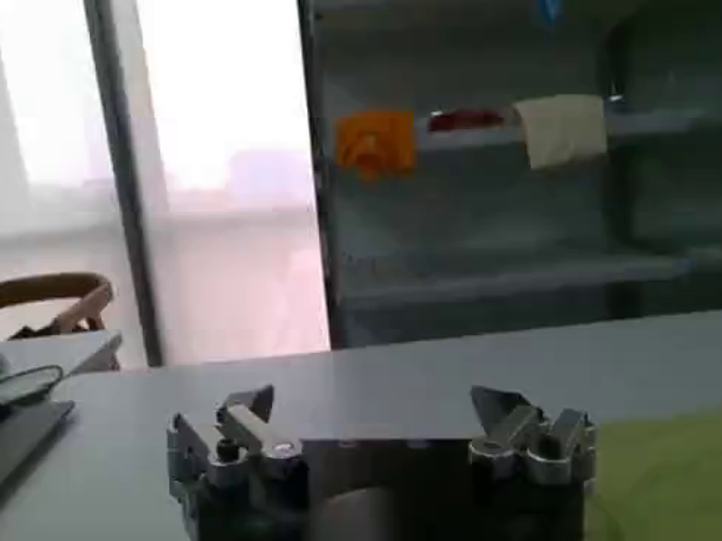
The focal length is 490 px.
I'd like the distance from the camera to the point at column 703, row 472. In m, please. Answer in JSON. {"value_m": 0.34}
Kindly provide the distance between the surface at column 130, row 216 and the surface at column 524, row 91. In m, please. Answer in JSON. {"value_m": 1.39}
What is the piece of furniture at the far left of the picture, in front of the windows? a chair with a curved back
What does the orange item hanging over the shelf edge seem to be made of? It seems to be made of fabric.
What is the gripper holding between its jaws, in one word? Nothing
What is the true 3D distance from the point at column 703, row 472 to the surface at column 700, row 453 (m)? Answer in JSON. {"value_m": 0.02}
